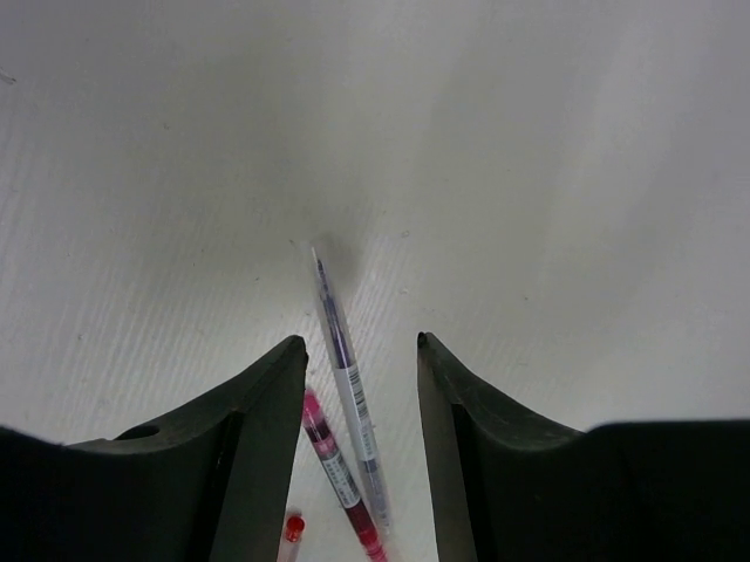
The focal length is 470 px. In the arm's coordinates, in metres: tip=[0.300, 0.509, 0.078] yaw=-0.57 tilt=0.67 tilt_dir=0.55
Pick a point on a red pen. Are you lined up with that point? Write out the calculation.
Red pen: pixel (313, 420)
Going straight down, the gripper lands at: (330, 305)
Error right in the picture ≈ -0.010 m
Error up in the picture ≈ -0.051 m
Picture right, in the arm's axes = (cos(yaw), sin(yaw)) = (cos(-0.57), sin(-0.57)) = (0.842, -0.540)
Picture up, in the arm's axes = (-sin(yaw), cos(yaw)) = (0.540, 0.842)
Move = error right * picture right + error up * picture up = -0.010 * (0.842, -0.540) + (-0.051) * (0.540, 0.842) = (-0.036, -0.038) m
Goal = tip + move = (0.300, 0.509) + (-0.036, -0.038) = (0.264, 0.471) m
Length of the move = sqrt((-0.036)^2 + (-0.038)^2) = 0.052 m
Lined up (within 0.02 m)? 0.052 >= 0.02, so no
